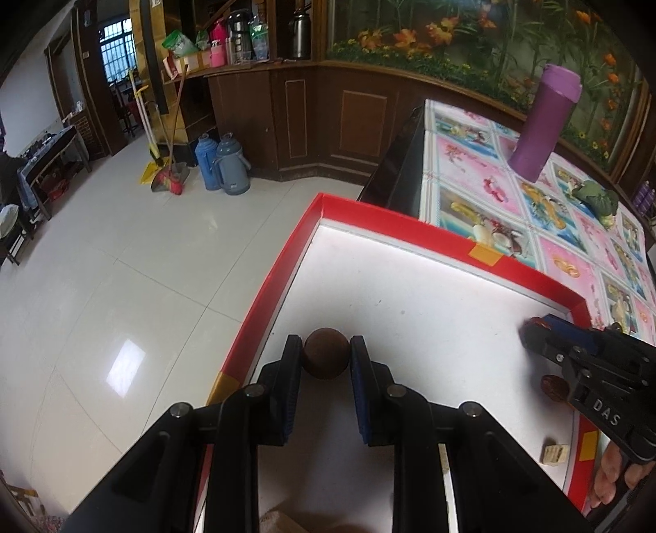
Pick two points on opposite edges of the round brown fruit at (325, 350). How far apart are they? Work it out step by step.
Physical span ≈ 2.5 cm
Edge pixels: (324, 380), (327, 327)
Span in pixels = sqrt((327 - 324)^2 + (380 - 327)^2) = 53 px
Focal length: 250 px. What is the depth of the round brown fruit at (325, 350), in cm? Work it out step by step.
Depth = focal length * physical span / span in pixels = 250 * 2.5 / 53 = 11.8 cm
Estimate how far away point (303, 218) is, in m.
0.147
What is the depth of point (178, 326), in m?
0.940
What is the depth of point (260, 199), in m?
1.375
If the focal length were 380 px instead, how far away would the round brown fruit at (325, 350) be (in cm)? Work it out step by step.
Depth = focal length * physical span / span in pixels = 380 * 2.5 / 53 = 17.9 cm
